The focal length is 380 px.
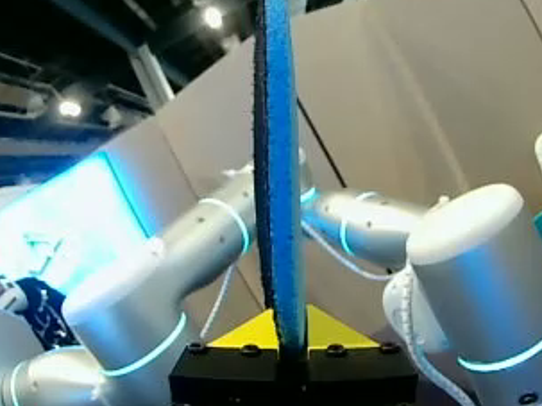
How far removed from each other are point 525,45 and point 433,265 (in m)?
2.046

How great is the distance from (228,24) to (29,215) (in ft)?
15.085

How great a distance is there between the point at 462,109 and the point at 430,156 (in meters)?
0.318

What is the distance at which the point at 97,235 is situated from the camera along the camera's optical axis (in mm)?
1935

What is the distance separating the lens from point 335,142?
1.728 metres

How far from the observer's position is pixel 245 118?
1814mm

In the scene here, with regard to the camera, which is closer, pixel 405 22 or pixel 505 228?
pixel 505 228

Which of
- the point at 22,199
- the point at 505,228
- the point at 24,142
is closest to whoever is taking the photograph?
the point at 505,228

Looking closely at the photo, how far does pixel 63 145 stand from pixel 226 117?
462.4 cm

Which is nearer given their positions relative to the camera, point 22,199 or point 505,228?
point 505,228

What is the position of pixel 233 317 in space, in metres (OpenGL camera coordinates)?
(-0.226, -0.678, -2.153)

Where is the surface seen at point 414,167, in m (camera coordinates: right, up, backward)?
(0.731, 0.176, -1.825)

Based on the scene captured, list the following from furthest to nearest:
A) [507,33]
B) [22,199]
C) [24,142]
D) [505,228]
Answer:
[24,142]
[22,199]
[507,33]
[505,228]

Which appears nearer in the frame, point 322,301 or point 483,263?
point 483,263

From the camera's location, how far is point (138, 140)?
6.704ft

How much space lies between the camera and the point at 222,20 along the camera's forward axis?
5.357 meters

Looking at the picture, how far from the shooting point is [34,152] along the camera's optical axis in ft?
16.784

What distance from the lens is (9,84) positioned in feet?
14.183

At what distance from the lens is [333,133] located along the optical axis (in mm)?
1726

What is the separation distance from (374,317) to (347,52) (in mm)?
1365

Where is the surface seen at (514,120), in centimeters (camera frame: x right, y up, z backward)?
(132.0, 42.6, -170.6)

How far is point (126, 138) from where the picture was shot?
2.029m

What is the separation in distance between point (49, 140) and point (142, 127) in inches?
166.19
